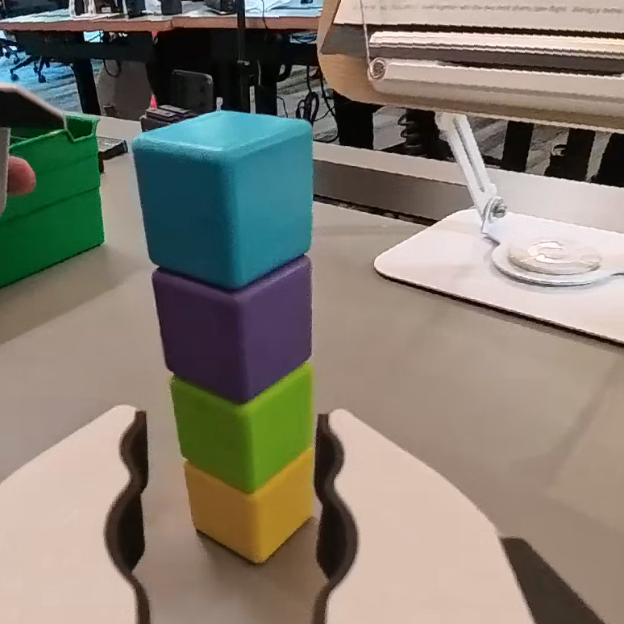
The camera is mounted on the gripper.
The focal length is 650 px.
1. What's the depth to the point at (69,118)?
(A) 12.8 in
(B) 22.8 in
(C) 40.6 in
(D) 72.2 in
B
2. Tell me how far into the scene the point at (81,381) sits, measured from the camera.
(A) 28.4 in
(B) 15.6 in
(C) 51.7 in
B
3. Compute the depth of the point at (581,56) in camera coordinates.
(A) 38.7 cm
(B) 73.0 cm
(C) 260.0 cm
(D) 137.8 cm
A
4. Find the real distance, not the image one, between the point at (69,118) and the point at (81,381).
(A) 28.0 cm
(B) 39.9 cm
A
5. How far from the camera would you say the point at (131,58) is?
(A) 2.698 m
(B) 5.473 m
A
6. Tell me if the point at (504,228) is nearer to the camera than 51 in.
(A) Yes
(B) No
A
